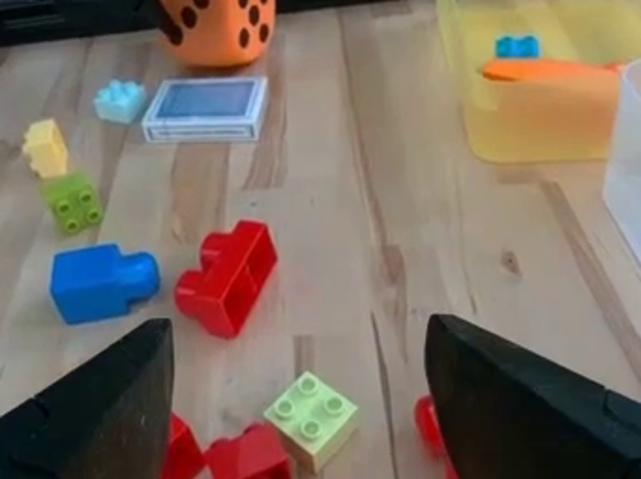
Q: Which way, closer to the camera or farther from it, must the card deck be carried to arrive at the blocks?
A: closer
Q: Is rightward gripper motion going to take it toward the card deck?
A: no
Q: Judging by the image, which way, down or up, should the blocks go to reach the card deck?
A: up
